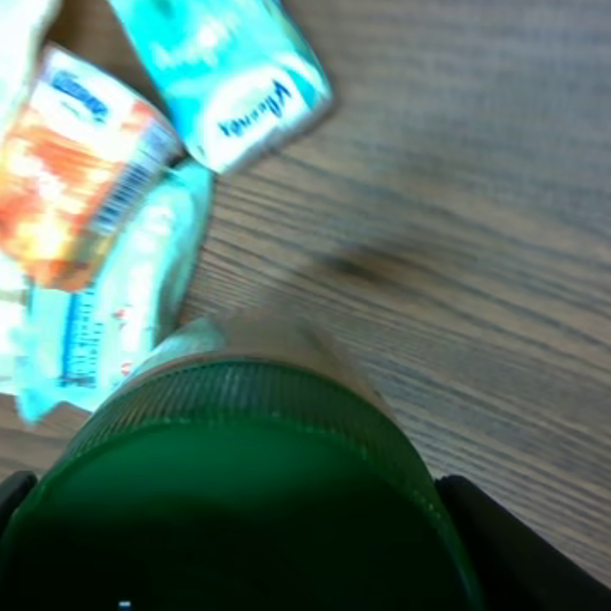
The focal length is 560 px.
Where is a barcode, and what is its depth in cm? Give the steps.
Location: (134, 180)
Edges: (98, 230), (144, 168)
Size in pixels = √((144 − 98)² + (230 − 168)²) = 77 px
Physical size ≈ 2.8 cm
Distance = focal length × physical size ÷ size in pixels = 560 × 2.8 ÷ 77 = 20.4 cm
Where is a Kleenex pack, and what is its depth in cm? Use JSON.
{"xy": [226, 53], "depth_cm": 18.8}
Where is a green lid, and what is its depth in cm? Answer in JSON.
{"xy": [233, 497], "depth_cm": 6.4}
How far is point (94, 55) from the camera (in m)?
0.234
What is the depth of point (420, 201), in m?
0.205
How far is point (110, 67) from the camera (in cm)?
23.3
